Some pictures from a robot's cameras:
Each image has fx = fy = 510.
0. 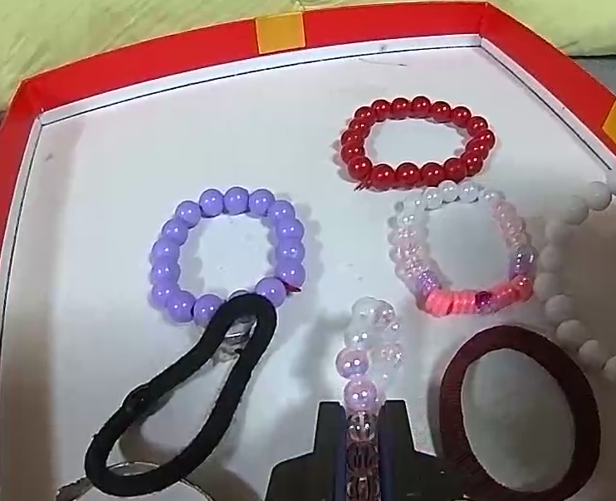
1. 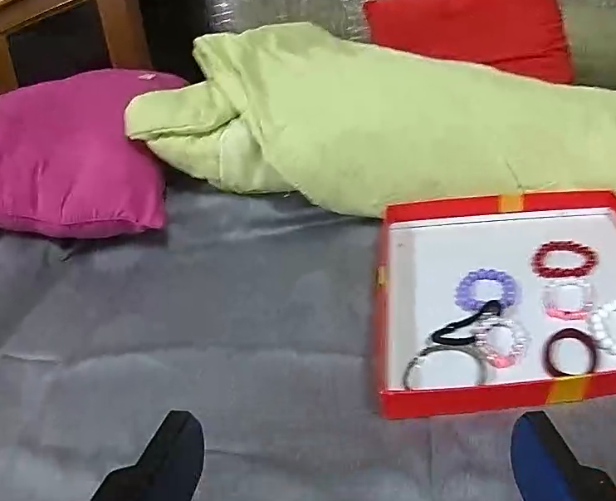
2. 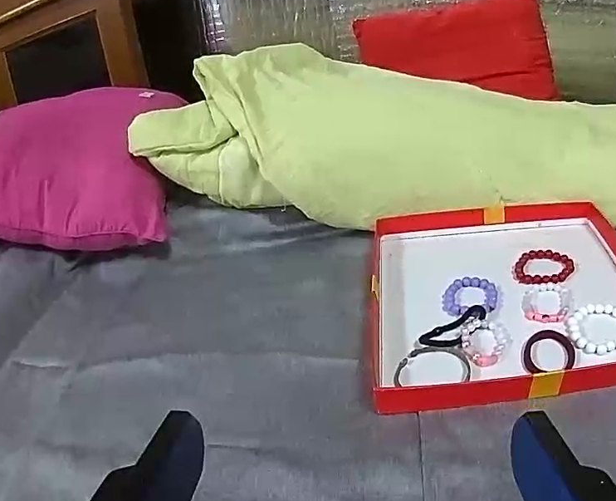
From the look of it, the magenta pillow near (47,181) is 637 mm from the camera.
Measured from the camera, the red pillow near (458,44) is 988 mm away.
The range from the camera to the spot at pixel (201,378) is 458 mm.
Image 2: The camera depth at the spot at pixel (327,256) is 613 mm.
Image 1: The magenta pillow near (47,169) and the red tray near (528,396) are 612 mm apart.
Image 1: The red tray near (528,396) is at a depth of 323 mm.
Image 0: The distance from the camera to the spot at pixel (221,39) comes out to 247 mm.
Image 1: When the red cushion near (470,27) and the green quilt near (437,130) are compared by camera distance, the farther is the red cushion.
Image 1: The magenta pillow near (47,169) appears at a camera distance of 607 mm.
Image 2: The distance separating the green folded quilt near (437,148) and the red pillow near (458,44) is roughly 548 mm.
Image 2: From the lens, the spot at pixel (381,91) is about 621 mm away.
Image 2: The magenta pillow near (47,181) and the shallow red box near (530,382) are 634 mm apart.
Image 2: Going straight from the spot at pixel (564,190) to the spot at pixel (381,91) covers 258 mm.
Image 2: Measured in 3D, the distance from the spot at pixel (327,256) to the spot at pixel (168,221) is 253 mm.
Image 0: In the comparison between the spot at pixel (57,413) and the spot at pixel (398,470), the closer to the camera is the spot at pixel (398,470).
